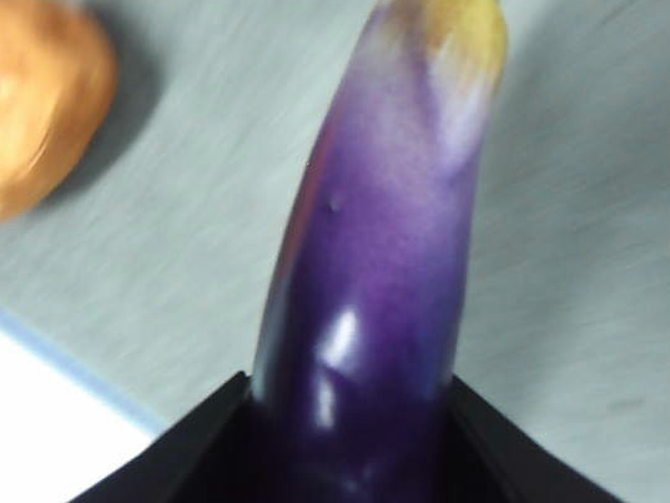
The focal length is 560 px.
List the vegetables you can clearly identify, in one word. Eggplant
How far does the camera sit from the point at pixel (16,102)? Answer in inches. 8 inches
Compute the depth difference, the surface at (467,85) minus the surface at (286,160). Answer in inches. -6 inches
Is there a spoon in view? No, there is no spoon in view.
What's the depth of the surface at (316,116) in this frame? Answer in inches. 9 inches
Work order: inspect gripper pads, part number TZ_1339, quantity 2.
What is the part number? The part number is TZ_1339.
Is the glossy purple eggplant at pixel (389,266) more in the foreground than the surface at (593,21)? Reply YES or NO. YES
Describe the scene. A shiny purple eggplant with a pale, yellowish end sits between dark gripper fingers at the bottom of the view. Behind it is a blurry grey surface, with a rounded orange-brown object at the upper left. A bright white area fills the lower left corner.
